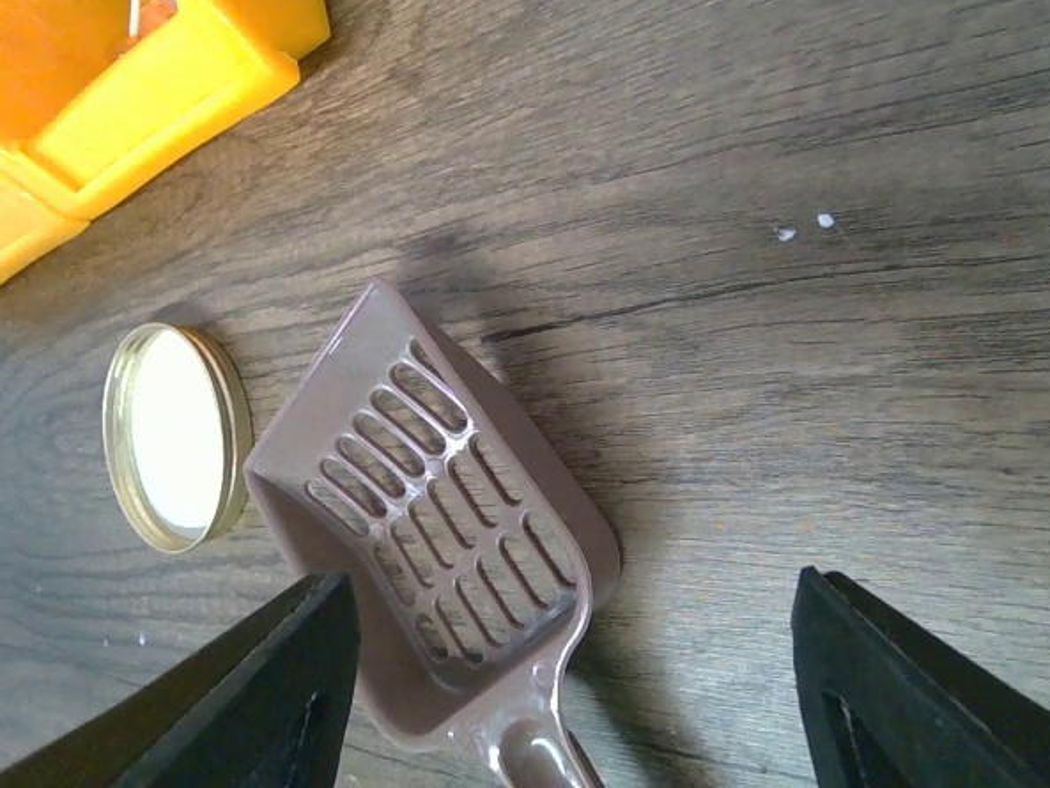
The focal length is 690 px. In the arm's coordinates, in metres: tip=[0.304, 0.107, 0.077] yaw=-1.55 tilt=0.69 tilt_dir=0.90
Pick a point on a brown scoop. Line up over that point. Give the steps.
Brown scoop: pixel (402, 473)
Spot straight below the gripper: (732, 517)
Error right in the image ≈ -0.094 m
Error up in the image ≈ 0.001 m
Image right, in the arm's axes = (cos(yaw), sin(yaw)) = (cos(-1.55), sin(-1.55)) = (0.021, -1.000)
Image up, in the arm's axes = (-sin(yaw), cos(yaw)) = (1.000, 0.021)
Move = error right × image right + error up × image up = -0.094 × (0.021, -1.000) + 0.001 × (1.000, 0.021) = (-0.001, 0.094) m
Goal = tip + move = (0.304, 0.107) + (-0.001, 0.094) = (0.303, 0.201) m
Distance to move = √((-0.001)² + 0.094²) = 0.094 m
Lined up before moving (within 0.02 m)? 0.094 ≥ 0.02, so no
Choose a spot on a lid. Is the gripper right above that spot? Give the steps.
Lid: pixel (174, 406)
Spot straight below the gripper: (732, 517)
Error right in the image ≈ -0.218 m
Error up in the image ≈ 0.015 m
Image right, in the arm's axes = (cos(yaw), sin(yaw)) = (cos(-1.55), sin(-1.55)) = (0.021, -1.000)
Image up, in the arm's axes = (-sin(yaw), cos(yaw)) = (1.000, 0.021)
Move = error right × image right + error up × image up = -0.218 × (0.021, -1.000) + 0.015 × (1.000, 0.021) = (0.010, 0.218) m
Goal = tip + move = (0.304, 0.107) + (0.010, 0.218) = (0.314, 0.325) m
Distance to move = √(0.010² + 0.218²) = 0.218 m
Lined up (within 0.02 m)? 0.218 ≥ 0.02, so no
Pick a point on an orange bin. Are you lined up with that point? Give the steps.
Orange bin: pixel (96, 119)
Spot straight below the gripper: (732, 517)
Error right in the image ≈ -0.178 m
Error up in the image ≈ 0.105 m
Image right, in the arm's axes = (cos(yaw), sin(yaw)) = (cos(-1.55), sin(-1.55)) = (0.021, -1.000)
Image up, in the arm's axes = (-sin(yaw), cos(yaw)) = (1.000, 0.021)
Move = error right × image right + error up × image up = -0.178 × (0.021, -1.000) + 0.105 × (1.000, 0.021) = (0.101, 0.180) m
Goal = tip + move = (0.304, 0.107) + (0.101, 0.180) = (0.405, 0.287) m
Distance to move = √(0.101² + 0.180²) = 0.206 m
Lined up (within 0.02 m)? 0.206 ≥ 0.02, so no
